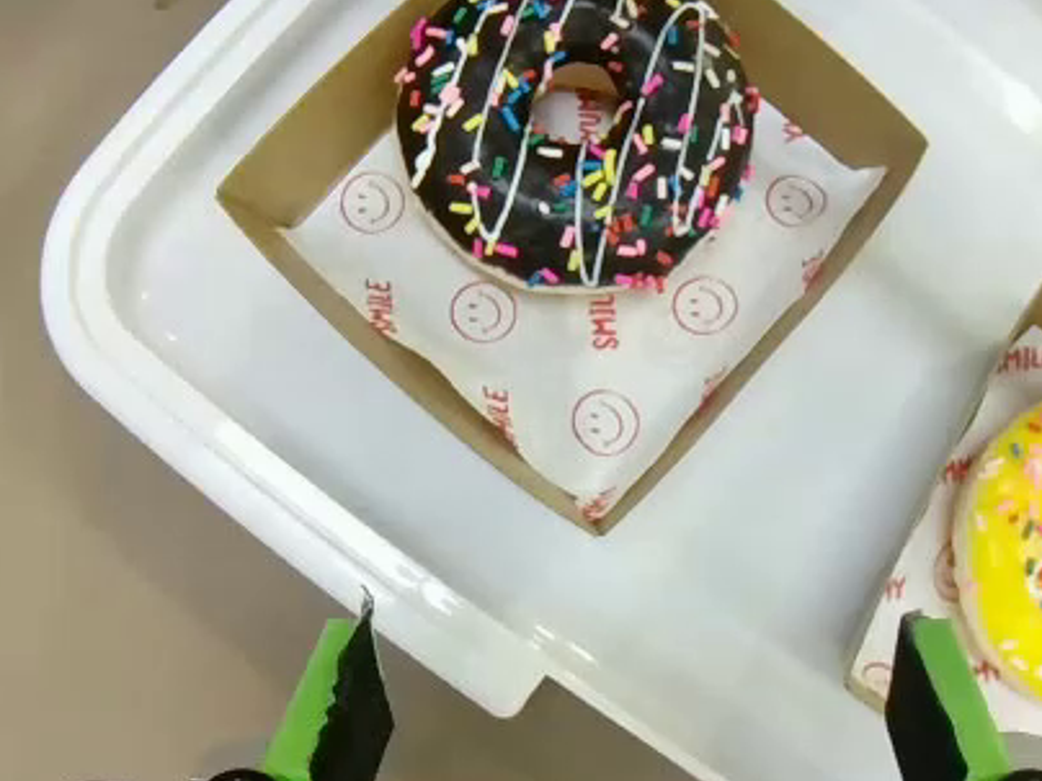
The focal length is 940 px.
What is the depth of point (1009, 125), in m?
0.282
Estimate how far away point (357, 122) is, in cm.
23.6
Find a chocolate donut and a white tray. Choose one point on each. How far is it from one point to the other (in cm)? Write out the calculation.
Chocolate donut: at (550, 212), depth: about 22.0 cm
White tray: at (700, 630), depth: about 24.1 cm
Difference in the image plane: about 11.3 cm
Depth difference = 24.1 - 22.0 = 2.1 cm
Distance = sqrt(difference in the image plane^2 + depth difference^2) = sqrt(11.3^2 + 2.1^2) = 11.5 cm
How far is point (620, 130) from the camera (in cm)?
22.8
